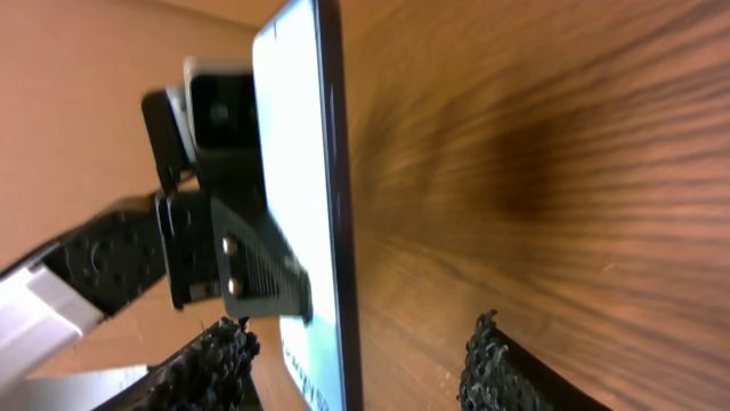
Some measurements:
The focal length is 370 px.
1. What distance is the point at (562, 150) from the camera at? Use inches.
7.3 in
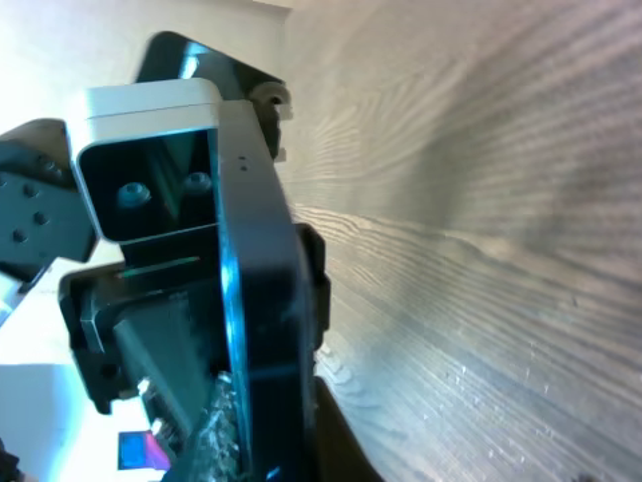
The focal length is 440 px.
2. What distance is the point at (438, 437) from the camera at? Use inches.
11.7 in
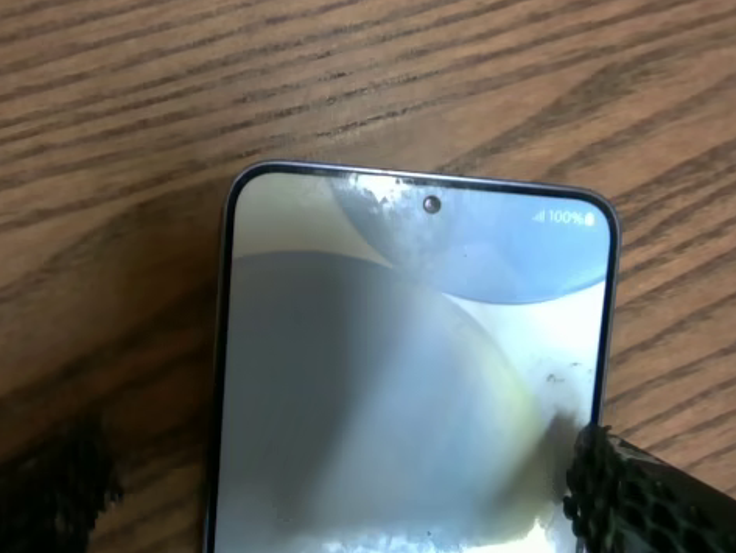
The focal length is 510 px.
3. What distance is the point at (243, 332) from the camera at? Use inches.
3.6 in
